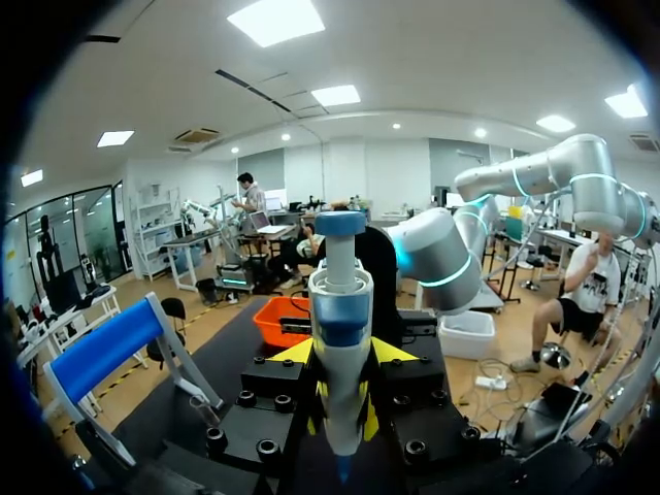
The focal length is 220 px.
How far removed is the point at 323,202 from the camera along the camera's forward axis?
191.56 inches

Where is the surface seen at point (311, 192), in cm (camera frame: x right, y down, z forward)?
(-72.1, -166.8, 537.2)

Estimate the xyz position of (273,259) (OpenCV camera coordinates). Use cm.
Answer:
(-82.3, 1.9, 262.7)

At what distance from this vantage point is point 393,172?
485.9 cm

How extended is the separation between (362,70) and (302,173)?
3.67m

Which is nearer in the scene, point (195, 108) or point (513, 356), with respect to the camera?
point (513, 356)

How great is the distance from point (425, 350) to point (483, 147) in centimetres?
584.6

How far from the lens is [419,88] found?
2155 mm

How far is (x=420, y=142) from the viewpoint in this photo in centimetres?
452.8

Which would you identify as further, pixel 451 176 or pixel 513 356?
pixel 451 176

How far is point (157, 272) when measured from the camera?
3.32 metres

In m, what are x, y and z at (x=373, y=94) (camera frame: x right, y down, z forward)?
(0.484, -2.369, 2.498)

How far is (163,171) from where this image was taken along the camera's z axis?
3.40 metres

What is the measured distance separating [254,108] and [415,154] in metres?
3.74

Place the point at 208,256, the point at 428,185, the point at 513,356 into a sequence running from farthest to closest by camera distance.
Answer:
1. the point at 428,185
2. the point at 208,256
3. the point at 513,356

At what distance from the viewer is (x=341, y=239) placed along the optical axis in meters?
0.08

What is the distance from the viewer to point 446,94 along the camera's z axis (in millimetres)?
2192

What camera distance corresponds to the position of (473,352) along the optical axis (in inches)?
49.89

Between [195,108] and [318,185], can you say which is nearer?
[195,108]

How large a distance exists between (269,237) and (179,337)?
1.51 meters

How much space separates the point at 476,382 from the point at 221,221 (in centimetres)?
331.7

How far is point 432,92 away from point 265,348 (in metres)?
3.42

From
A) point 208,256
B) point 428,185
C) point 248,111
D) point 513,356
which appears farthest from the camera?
point 428,185
